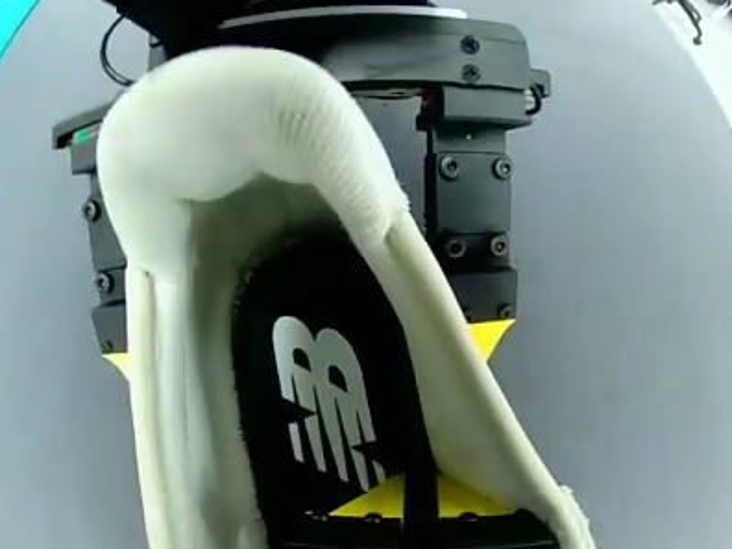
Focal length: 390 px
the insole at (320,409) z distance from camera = 4 inches.
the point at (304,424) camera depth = 4 inches.
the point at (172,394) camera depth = 3 inches.
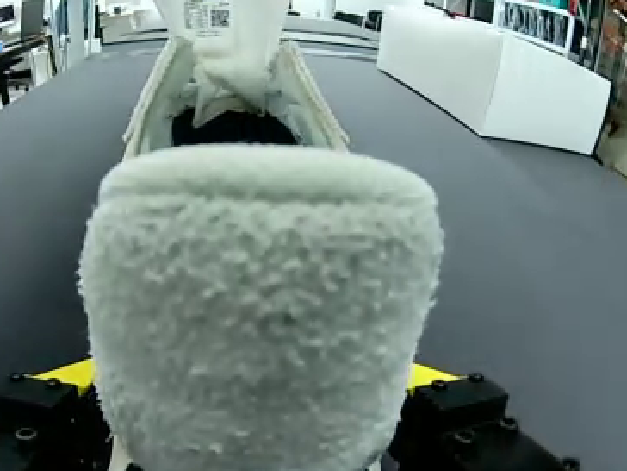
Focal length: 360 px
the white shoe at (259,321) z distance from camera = 2 inches.
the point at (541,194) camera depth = 13 inches.
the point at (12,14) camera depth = 111 inches.
